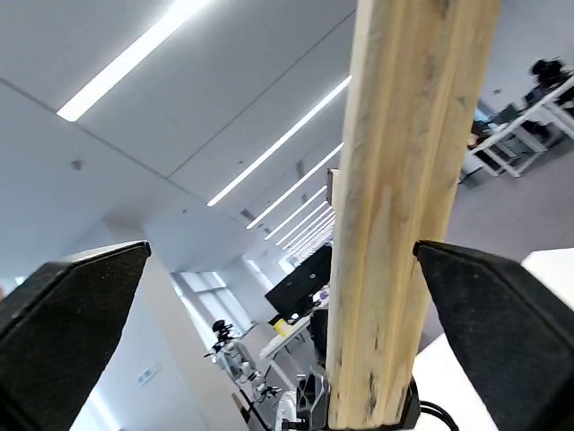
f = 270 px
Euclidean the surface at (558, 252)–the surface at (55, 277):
84 cm
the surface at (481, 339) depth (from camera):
7 cm
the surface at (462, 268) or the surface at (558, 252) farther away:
the surface at (558, 252)
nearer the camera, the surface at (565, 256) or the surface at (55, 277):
the surface at (55, 277)
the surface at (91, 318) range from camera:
7 cm
